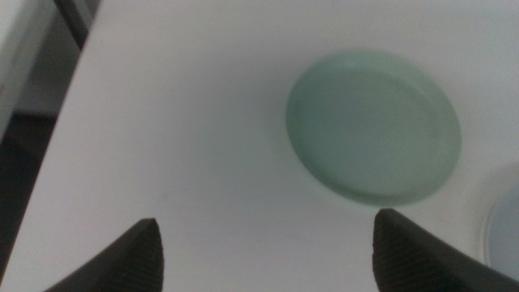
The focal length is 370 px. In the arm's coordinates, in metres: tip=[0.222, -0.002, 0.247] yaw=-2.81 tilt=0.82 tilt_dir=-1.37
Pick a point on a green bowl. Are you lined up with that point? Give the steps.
Green bowl: at (373, 126)
Where the gripper would land if lowered straight down: below the image
Error right in the image ~ 0.150 m
Error up in the image ~ 0.165 m
Image right, in the arm's axes = (cos(yaw), sin(yaw)) = (cos(-2.81), sin(-2.81)) = (-0.946, -0.326)
Image up, in the arm's axes = (-sin(yaw), cos(yaw)) = (0.326, -0.946)
Move = error right * image right + error up * image up = 0.150 * (-0.946, -0.326) + 0.165 * (0.326, -0.946) = (-0.088, -0.205) m
Target = tip + move = (0.222, -0.002) + (-0.088, -0.205) = (0.134, -0.207) m
Distance to move = sqrt((-0.088)**2 + (-0.205)**2) = 0.223 m
Lined up (within 0.02 m)? 0.223 >= 0.02, so no
